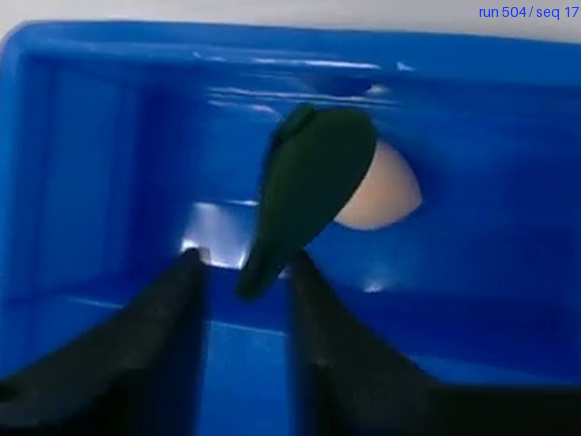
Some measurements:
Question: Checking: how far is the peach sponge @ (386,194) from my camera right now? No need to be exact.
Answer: Estimated at 247 millimeters.

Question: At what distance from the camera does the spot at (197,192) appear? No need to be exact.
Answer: Approximately 293 millimeters.

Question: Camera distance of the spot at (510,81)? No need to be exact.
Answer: It's 185 millimeters away.

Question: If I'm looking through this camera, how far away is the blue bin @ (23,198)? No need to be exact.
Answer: It's about 231 millimeters away.

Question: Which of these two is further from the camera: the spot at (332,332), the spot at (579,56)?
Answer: The spot at (579,56) is the farther one.

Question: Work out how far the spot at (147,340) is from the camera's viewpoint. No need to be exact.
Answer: It's roughly 96 millimeters from the lens.

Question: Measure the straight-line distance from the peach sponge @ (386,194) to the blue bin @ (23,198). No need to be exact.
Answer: Roughly 123 millimeters in a straight line.

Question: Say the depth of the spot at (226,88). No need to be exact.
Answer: Approximately 270 millimeters.

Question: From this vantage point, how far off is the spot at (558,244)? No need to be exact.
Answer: Roughly 257 millimeters from the viewpoint.

